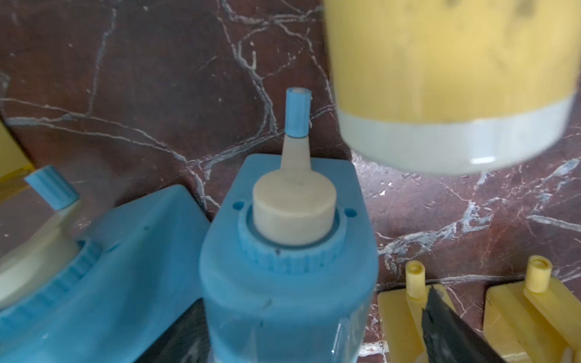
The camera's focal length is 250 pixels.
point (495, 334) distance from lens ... 17.4 cm
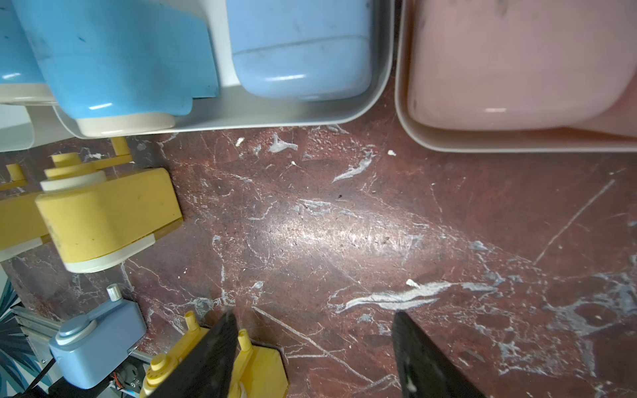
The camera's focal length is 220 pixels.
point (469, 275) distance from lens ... 16.6 cm
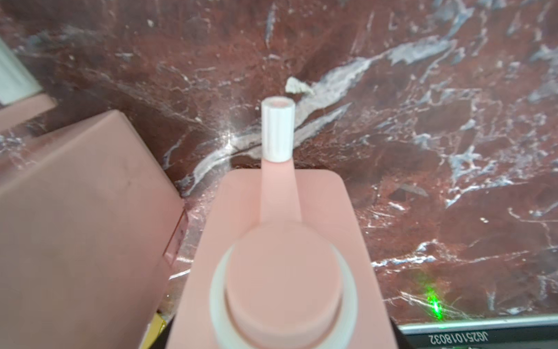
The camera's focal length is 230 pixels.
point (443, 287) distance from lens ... 16.7 cm
